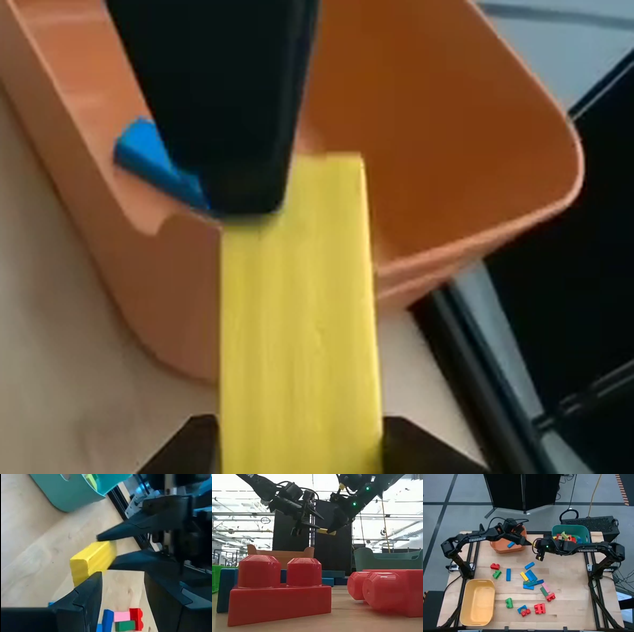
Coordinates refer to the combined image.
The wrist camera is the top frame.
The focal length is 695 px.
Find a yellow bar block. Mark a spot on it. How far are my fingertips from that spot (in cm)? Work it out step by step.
Where the fingertips would meet: at (296, 441), depth: about 10.9 cm
Yellow bar block: at (293, 388), depth: about 10.3 cm
Forward = object depth - fingertip depth = 10.3 - 10.9 = -0.6 cm
Right of the fingertips: about -0.1 cm
Down from the fingertips: about -0.9 cm
Straight-line distance = sqrt(forward^2 + right^2 + down^2) = sqrt((-0.6)^2 + (-0.1)^2 + (-0.9)^2) = 1.1 cm
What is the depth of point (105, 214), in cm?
26.1
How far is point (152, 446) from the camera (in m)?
0.283
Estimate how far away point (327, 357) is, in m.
0.104
